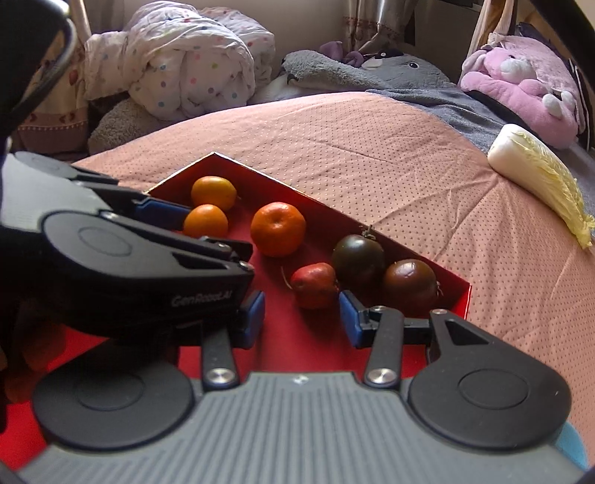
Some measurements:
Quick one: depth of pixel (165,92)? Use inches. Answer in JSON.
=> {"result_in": 23.5}
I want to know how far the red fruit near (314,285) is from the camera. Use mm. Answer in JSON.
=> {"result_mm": 166}
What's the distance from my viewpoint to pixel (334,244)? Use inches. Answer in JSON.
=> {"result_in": 8.4}
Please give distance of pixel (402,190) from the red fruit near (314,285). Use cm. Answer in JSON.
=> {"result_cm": 16.5}
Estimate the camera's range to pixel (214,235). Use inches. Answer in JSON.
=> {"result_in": 7.5}
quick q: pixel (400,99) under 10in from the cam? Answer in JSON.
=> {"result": false}
